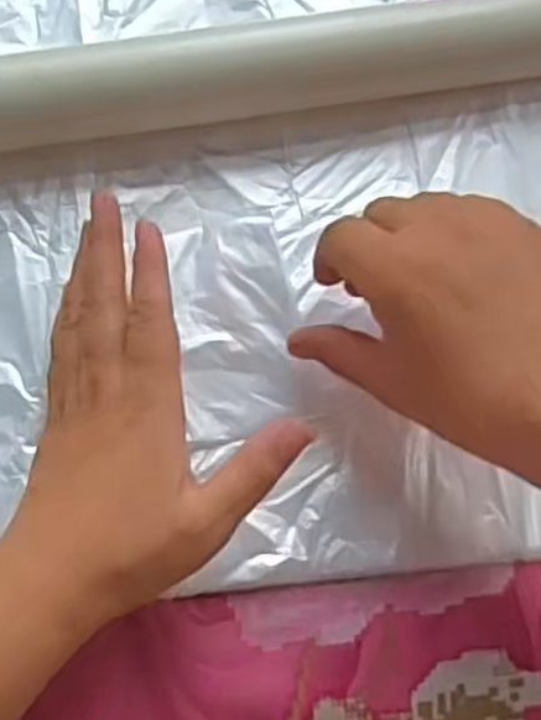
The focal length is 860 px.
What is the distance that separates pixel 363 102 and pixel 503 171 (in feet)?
0.227

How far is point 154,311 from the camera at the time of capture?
31.8 cm

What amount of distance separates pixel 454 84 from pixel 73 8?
0.176 m

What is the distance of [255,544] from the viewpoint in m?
0.350

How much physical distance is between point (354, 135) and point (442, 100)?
0.044 metres

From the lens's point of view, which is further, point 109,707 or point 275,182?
point 275,182

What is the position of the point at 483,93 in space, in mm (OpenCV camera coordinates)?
(95, -120, 395)

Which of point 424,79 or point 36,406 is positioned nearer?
point 36,406

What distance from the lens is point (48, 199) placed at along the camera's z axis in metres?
0.367

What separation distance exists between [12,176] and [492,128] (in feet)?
0.701

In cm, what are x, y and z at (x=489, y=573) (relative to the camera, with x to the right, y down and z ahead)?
(8.8, 8.6, 36.1)

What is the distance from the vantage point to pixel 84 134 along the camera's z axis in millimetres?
374

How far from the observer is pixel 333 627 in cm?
35.3

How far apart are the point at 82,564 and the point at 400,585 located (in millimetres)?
138

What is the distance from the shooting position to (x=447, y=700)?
13.95 inches

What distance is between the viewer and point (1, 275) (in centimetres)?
35.9

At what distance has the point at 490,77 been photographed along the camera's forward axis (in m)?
0.393

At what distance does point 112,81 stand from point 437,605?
0.262 meters

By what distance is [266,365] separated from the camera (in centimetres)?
36.3

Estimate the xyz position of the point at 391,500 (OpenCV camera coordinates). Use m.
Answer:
(0.048, 0.057, 0.357)

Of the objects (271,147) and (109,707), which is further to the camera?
(271,147)
